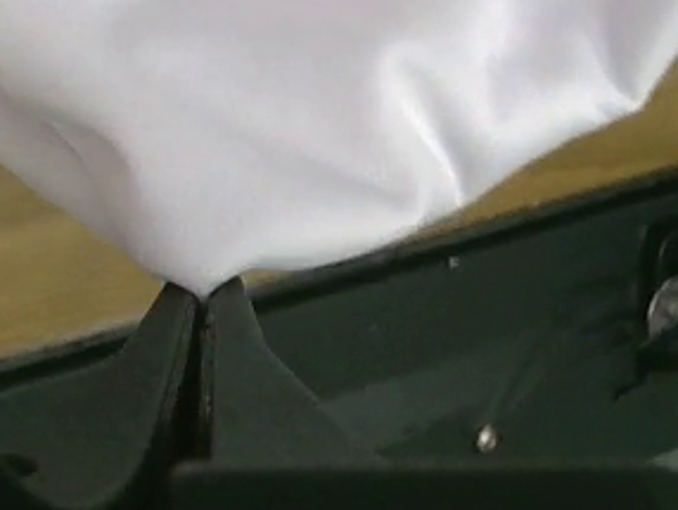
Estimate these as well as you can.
1. the spot at (183, 378) vs the spot at (171, 153), which is further away
The spot at (171, 153)
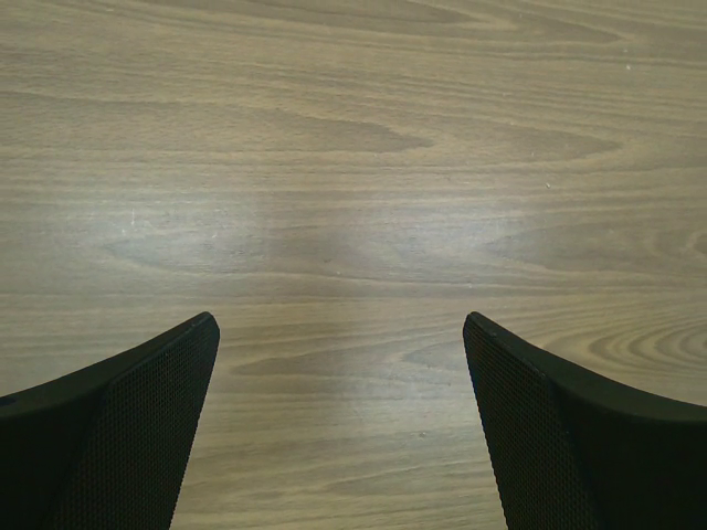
2. the spot at (234, 84) vs the spot at (675, 340), which is further away
The spot at (675, 340)
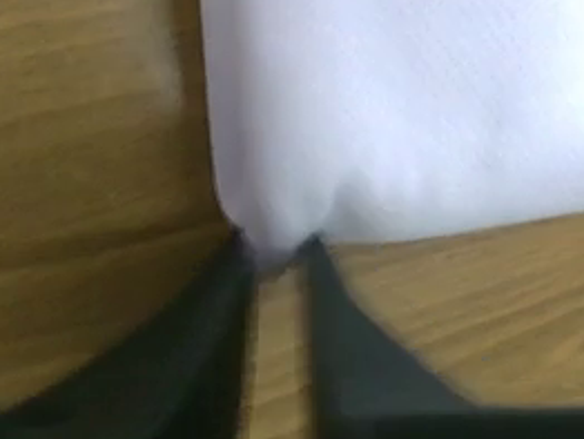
3. the spot at (553, 386) vs the spot at (210, 362), which is further away
The spot at (553, 386)
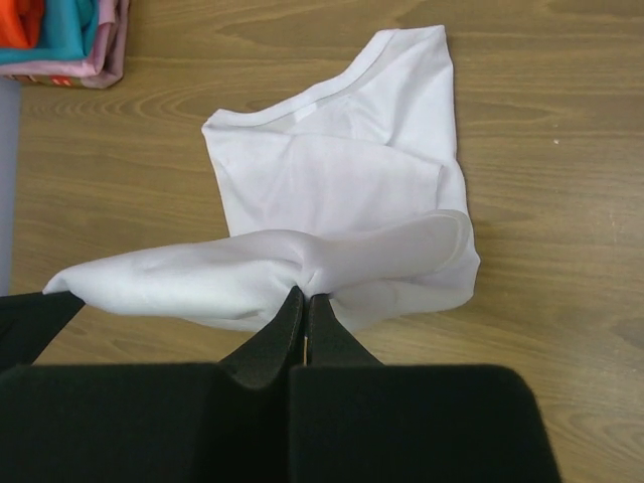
4. the spot at (86, 249) vs the spot at (400, 27), which is further away
The spot at (86, 249)
